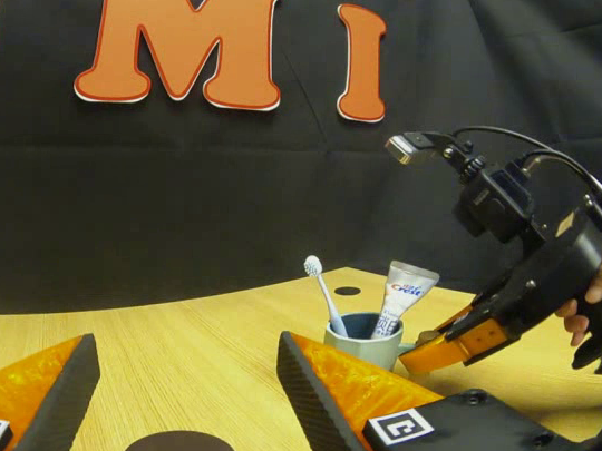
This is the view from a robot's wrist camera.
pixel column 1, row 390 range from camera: 7.1 centimeters
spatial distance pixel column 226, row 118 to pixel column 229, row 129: 2.5 centimeters
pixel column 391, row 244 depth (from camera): 109.2 centimeters
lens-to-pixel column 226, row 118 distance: 63.1 centimeters
